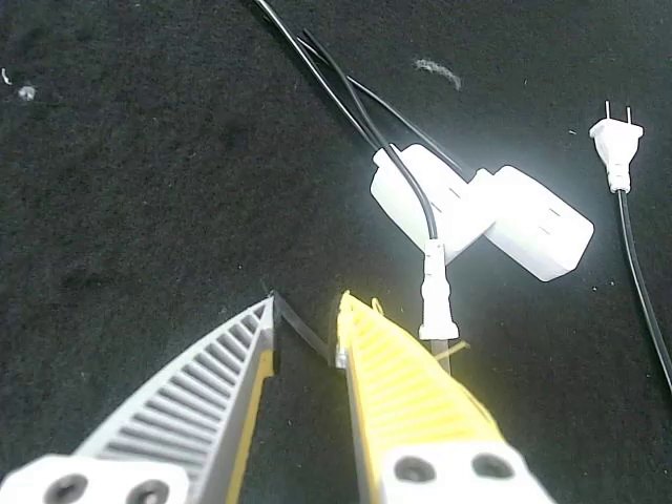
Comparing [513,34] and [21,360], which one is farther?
[513,34]

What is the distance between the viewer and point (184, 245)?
0.185m

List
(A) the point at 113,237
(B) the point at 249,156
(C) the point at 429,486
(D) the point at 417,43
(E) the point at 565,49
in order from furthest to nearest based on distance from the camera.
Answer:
(E) the point at 565,49, (D) the point at 417,43, (B) the point at 249,156, (A) the point at 113,237, (C) the point at 429,486

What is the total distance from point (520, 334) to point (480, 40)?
0.162 metres

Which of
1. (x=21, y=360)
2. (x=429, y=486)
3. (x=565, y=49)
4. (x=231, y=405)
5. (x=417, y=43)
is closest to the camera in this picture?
(x=429, y=486)

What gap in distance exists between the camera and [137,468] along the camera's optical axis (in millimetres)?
71

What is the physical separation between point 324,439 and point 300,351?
3.2 cm

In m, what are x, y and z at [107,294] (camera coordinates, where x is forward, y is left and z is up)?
(0.172, 0.078, -0.018)

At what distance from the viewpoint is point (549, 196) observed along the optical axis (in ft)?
0.679

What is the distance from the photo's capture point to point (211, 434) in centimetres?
8.4

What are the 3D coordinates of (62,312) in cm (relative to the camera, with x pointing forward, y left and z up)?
(16.7, 9.1, -2.3)

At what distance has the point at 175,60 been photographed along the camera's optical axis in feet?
0.706

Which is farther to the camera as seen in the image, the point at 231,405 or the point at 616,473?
the point at 616,473

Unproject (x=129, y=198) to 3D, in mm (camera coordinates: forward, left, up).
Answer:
(187, 76, 18)

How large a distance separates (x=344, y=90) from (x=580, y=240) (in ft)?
0.405

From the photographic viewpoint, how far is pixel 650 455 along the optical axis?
19.4 cm

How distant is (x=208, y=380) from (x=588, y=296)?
18.6 cm

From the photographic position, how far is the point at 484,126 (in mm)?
241

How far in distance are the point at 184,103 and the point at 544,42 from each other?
0.205m

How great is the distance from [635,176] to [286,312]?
0.199 meters

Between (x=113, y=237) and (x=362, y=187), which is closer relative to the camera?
(x=113, y=237)

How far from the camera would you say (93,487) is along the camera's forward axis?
6.7 cm

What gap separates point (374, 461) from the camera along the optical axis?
0.264 feet
